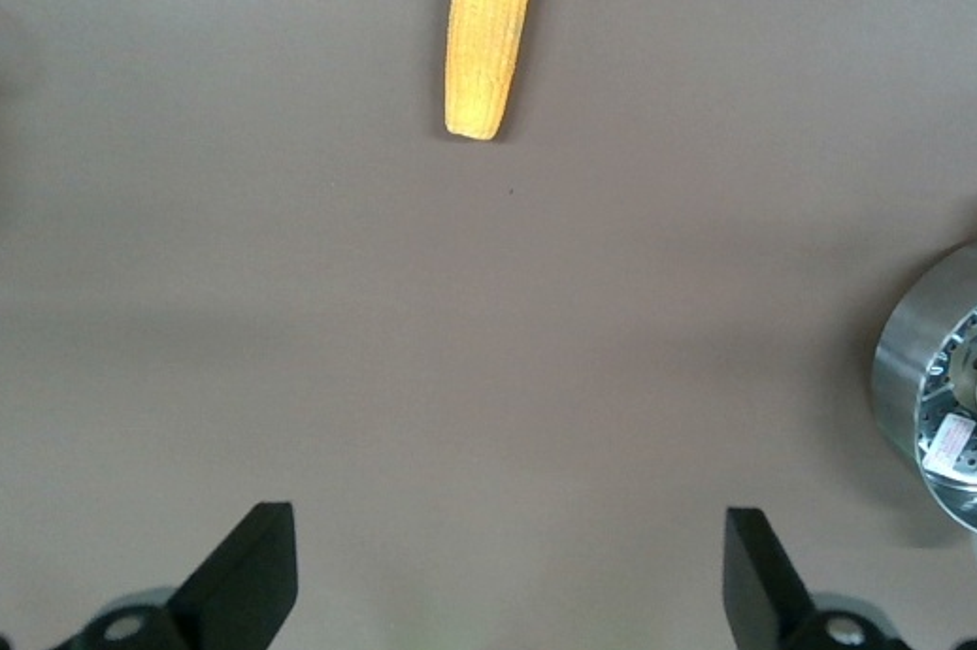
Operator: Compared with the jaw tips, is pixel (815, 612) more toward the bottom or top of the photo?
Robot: Pixel (815, 612) is nearer the bottom of the photo than the jaw tips.
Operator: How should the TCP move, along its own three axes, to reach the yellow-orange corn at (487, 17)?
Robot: Go 0.037 meters left, 0.180 meters up and 0.338 meters forward.
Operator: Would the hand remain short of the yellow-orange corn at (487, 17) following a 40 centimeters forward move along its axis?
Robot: nope
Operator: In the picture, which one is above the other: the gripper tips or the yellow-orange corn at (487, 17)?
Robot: In the picture, the yellow-orange corn at (487, 17) is above the gripper tips.
